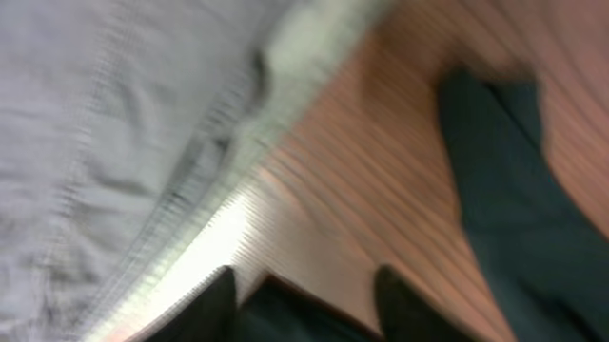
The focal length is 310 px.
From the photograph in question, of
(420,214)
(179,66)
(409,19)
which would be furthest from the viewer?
(420,214)

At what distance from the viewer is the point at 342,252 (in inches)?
10.13

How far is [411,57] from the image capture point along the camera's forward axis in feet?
0.743

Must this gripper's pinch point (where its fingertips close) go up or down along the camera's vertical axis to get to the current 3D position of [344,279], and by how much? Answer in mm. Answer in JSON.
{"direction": "down", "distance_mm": 58}

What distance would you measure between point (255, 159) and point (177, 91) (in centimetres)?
7.2

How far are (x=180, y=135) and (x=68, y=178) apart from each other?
3.82 inches

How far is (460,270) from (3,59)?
0.377 m

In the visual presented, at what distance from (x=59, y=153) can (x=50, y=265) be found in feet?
0.283

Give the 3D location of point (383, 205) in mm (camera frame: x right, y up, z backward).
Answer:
(62, -28, -249)

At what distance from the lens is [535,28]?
22.1 cm

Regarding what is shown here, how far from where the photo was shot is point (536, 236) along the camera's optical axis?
0.253 meters

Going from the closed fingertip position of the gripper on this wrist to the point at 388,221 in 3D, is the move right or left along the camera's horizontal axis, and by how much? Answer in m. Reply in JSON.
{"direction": "right", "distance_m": 0.067}

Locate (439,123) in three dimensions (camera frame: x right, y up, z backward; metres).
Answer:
(0.101, 0.037, -0.236)

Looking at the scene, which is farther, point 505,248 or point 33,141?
point 505,248

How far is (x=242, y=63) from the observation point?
0.647 feet

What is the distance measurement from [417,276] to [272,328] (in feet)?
0.439

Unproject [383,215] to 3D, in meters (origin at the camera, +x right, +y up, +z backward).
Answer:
(0.061, -0.035, -0.251)

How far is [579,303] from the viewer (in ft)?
0.868

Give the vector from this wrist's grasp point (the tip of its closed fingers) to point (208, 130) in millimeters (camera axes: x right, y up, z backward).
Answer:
(-64, 61, -110)

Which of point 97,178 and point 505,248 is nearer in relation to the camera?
point 97,178

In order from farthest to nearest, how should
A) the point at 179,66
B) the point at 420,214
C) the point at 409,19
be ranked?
1. the point at 420,214
2. the point at 409,19
3. the point at 179,66

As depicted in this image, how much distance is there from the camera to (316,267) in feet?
0.854

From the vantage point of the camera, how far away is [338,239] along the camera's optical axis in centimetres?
25.5

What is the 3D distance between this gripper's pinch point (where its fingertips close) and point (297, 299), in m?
0.188

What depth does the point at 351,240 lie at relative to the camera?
255 millimetres

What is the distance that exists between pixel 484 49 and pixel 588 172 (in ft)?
0.427

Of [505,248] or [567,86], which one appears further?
[505,248]
